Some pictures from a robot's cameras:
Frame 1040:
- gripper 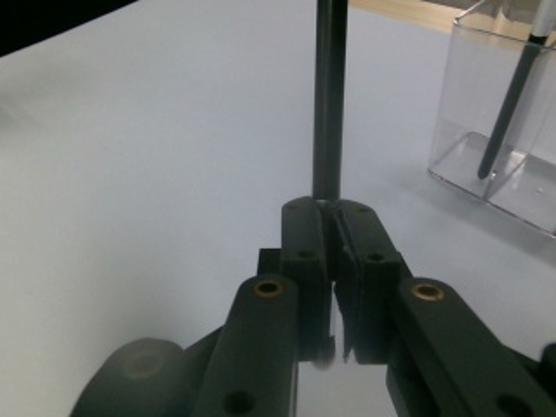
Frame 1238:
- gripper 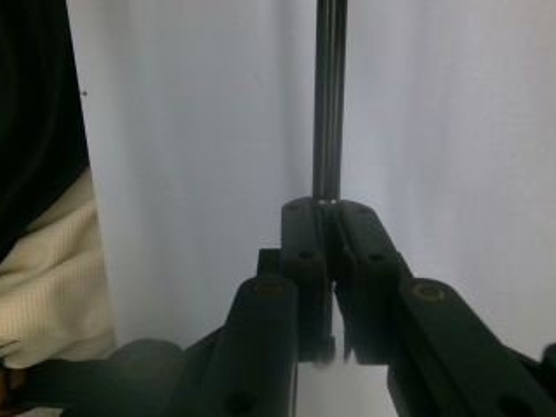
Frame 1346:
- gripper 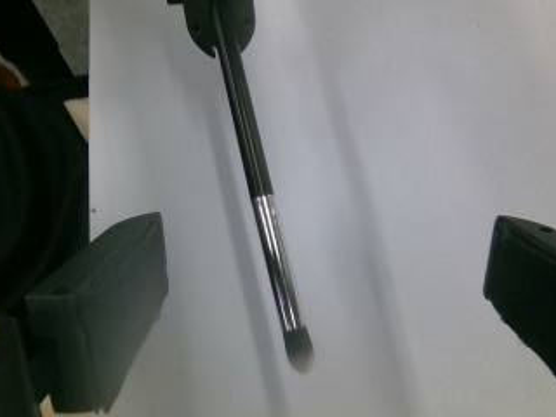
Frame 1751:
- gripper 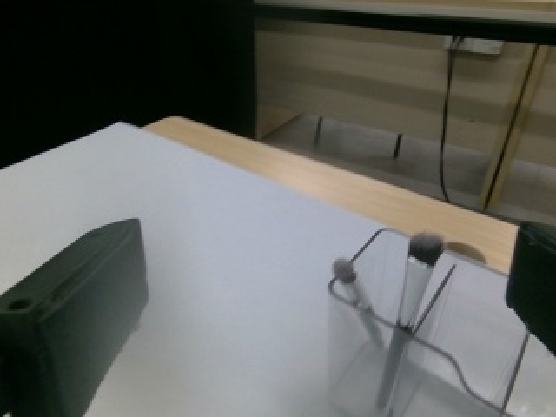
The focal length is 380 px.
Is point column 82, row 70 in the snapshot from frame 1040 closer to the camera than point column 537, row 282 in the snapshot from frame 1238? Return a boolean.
false
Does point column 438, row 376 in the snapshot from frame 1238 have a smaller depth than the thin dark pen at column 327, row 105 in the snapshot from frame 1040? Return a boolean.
true
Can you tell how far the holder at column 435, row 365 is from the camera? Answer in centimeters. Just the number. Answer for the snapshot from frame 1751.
15.6
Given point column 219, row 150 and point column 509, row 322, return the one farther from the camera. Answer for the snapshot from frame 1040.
point column 219, row 150
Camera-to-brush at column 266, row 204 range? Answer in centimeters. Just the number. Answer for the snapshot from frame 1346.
11.5
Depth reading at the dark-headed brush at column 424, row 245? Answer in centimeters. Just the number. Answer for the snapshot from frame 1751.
12.6
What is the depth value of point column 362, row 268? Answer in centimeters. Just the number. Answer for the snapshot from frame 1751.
19.9
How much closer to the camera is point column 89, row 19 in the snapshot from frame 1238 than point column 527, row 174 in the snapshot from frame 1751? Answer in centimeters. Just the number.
150.4
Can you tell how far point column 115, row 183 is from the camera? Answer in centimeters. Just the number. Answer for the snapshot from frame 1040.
29.3
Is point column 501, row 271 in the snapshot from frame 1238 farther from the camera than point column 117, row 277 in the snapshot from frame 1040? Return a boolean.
false
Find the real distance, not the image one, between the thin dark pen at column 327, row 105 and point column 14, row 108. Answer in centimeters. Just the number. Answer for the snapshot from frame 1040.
43.0
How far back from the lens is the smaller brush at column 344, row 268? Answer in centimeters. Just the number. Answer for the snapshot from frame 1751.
19.0
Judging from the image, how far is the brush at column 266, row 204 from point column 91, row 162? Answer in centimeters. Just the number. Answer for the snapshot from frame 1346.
13.1
